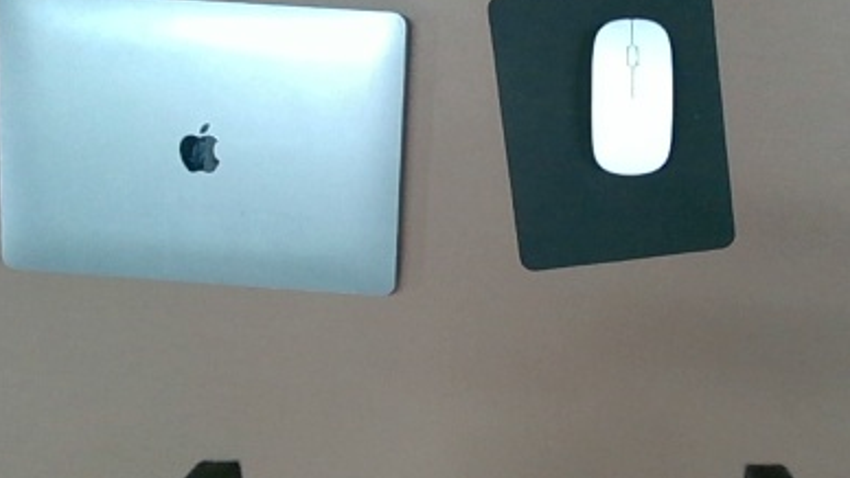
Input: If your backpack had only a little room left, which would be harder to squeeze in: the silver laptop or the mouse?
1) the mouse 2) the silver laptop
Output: 2
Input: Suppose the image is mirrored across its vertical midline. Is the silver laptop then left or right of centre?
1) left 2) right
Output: 2
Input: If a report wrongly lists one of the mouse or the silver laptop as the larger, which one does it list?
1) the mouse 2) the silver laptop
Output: 1
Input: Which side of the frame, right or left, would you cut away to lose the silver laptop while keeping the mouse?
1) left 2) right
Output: 1
